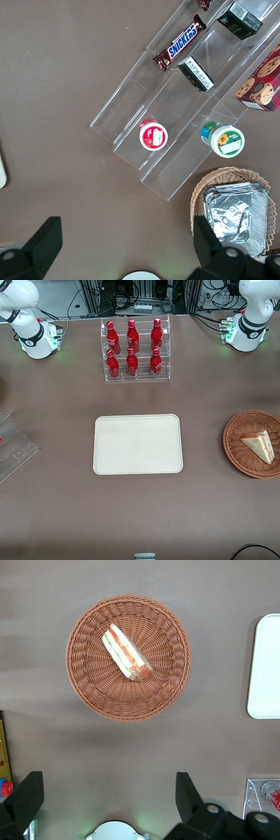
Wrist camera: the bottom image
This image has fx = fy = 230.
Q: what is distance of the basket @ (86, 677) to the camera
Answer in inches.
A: 22.8 inches
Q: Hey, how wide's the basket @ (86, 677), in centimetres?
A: 29.1 centimetres
